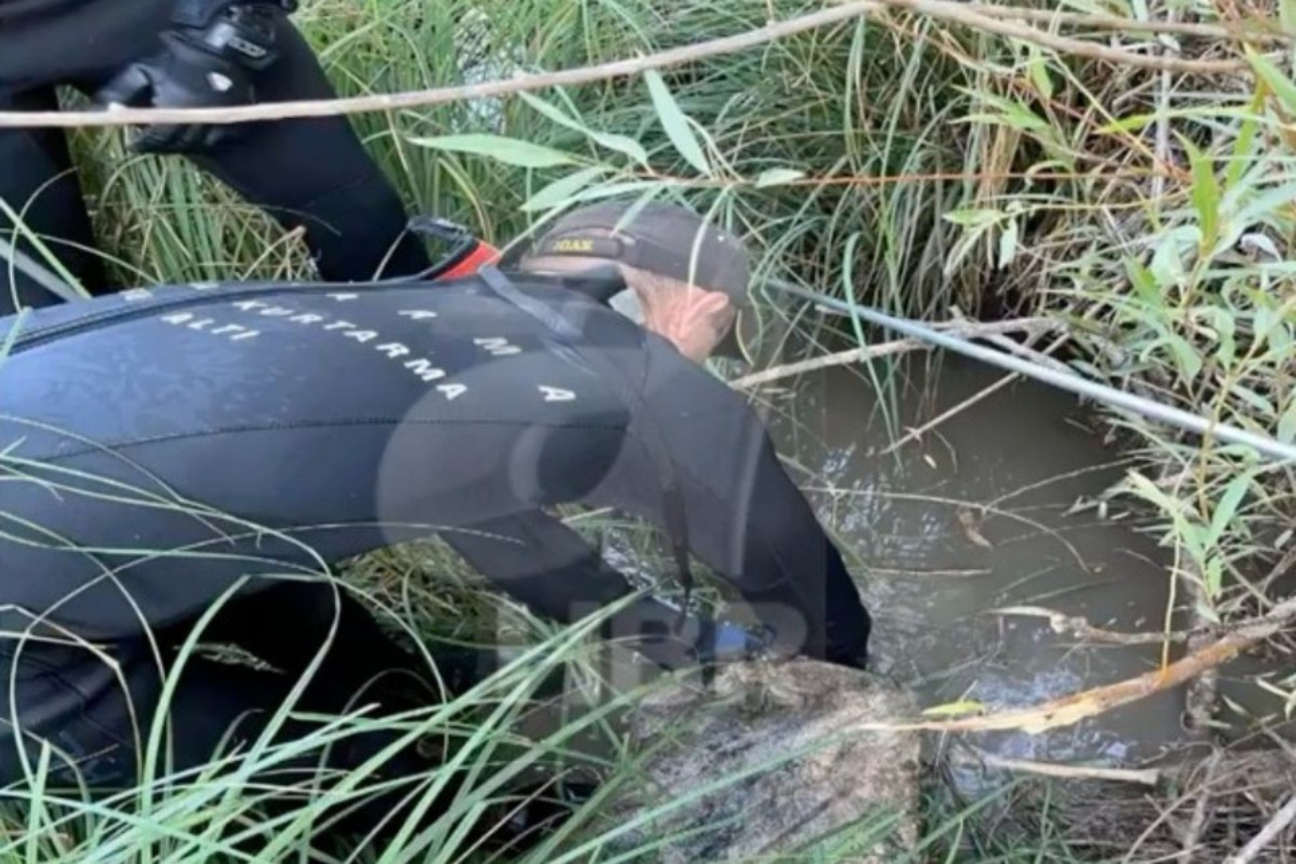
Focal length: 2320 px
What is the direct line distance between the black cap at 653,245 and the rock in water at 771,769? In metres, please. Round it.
0.6 meters.
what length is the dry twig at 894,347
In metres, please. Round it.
0.4 meters.
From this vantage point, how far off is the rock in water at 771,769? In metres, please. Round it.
2.6 meters.
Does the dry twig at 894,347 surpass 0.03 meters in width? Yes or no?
No.
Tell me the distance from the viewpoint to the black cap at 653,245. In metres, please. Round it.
2.6 meters.
